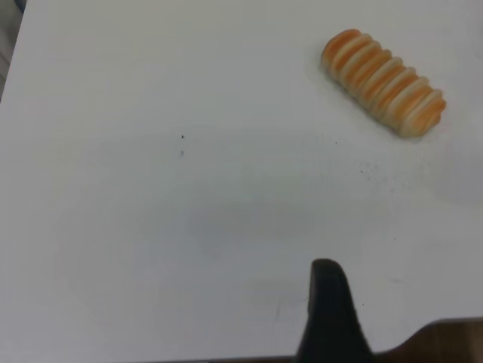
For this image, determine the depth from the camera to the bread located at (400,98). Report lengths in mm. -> 444 mm.
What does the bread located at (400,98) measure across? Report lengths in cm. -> 5.9 cm.
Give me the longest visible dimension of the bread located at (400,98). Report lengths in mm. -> 134 mm.
